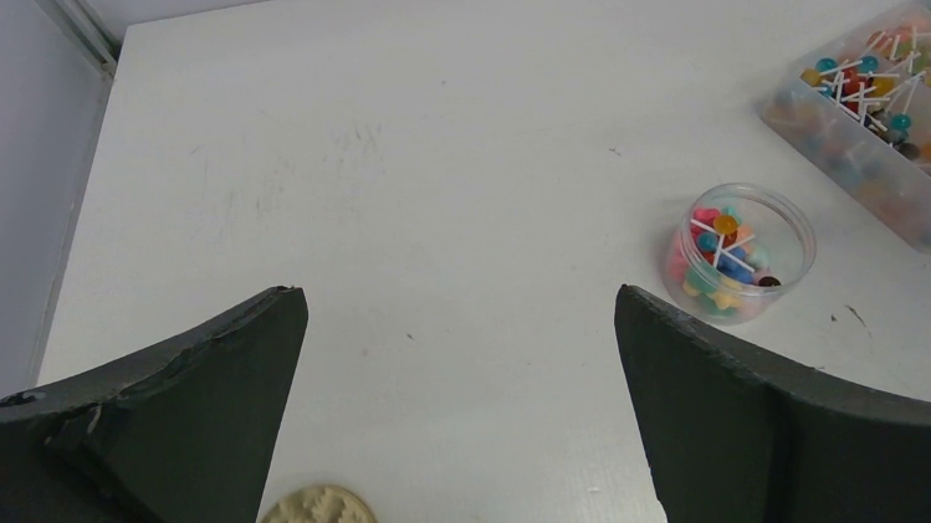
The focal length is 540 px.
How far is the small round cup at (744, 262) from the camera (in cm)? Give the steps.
True size: about 8.1 cm
Endpoints: (691, 209), (779, 297)
Size in pixels = sqrt((779 - 691)^2 + (297 - 209)^2) = 124 px
Depth = focal length * true size / size in pixels = 540 * 8.1 / 124 = 35.3 cm
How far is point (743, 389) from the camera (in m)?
0.08
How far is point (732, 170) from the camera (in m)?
0.45
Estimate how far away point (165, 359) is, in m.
0.09
